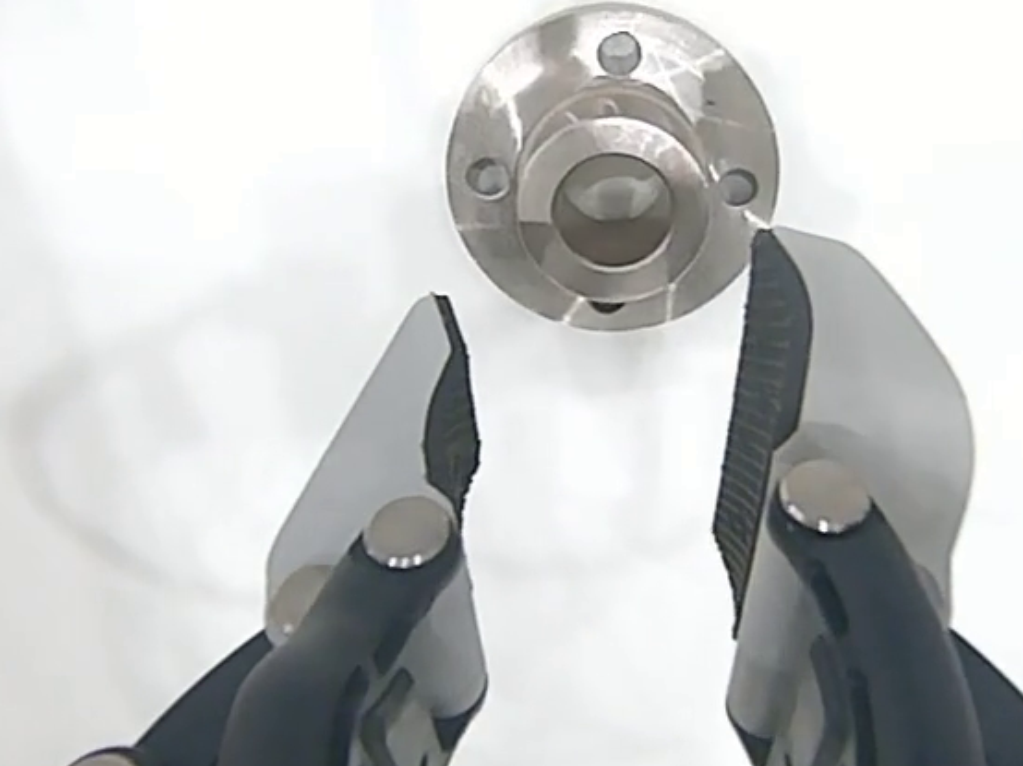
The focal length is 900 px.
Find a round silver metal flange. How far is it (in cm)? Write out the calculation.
Pixel: (613, 170)
Endpoints: (447, 165), (776, 165)
Apparent span = 776 − 447 = 329 px
Actual span ≈ 5.3 cm
Distance = focal length × actual span ÷ apparent span = 900 × 5.3 ÷ 329 = 14.5 cm
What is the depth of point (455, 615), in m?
0.079
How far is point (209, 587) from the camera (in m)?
0.192
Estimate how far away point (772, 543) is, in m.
0.075
